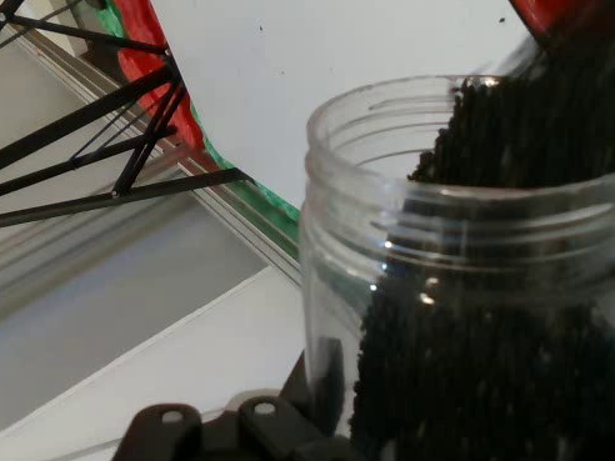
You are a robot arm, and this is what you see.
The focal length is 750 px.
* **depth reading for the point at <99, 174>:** 129.7 cm
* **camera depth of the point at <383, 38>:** 43.7 cm
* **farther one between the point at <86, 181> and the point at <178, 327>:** The point at <86, 181>
